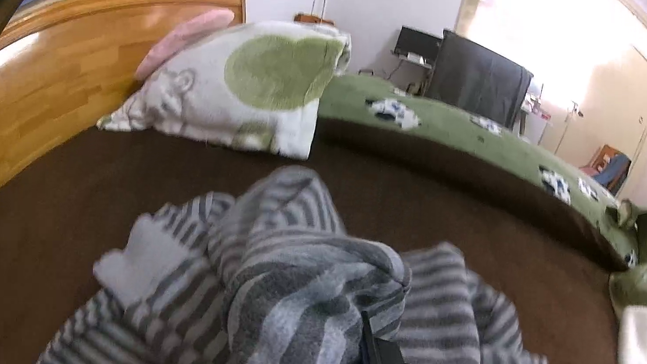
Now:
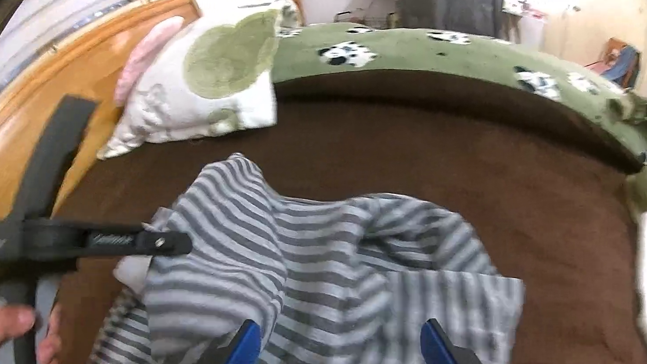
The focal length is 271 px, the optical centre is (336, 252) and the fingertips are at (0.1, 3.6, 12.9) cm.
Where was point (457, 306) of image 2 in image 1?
out of view
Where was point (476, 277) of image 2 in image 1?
[521, 357]
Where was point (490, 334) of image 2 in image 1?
out of view
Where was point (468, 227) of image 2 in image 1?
[514, 309]
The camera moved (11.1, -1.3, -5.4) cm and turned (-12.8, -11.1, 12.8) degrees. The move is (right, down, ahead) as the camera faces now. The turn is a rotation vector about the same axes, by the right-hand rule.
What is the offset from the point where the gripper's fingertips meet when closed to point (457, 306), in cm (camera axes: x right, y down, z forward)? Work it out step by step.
Same point in image 1: out of view, so can't triangulate
Estimated depth ≈ 23.8 cm
Right of the camera ≈ 11.6 cm
Down from the camera ≈ 5.2 cm
From the fingertips = (right, down, depth) − fingertips = (11.6, 5.2, 23.8) − (0.1, 3.6, 12.9) = (11.5, 1.6, 10.9) cm
Would closing now pinch that exact spot? no
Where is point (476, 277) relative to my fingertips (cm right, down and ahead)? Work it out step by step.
Same point in image 1: (521, 357)
Lens distortion: too large to triangulate
Estimated depth ≈ 25.6 cm
Right of the camera ≈ 14.6 cm
Down from the camera ≈ 2.6 cm
From the fingertips = (right, down, depth) − fingertips = (14.6, 2.6, 25.6) − (0.1, 3.6, 12.9) = (14.5, -1.0, 12.7) cm
Would closing now pinch that exact spot? no
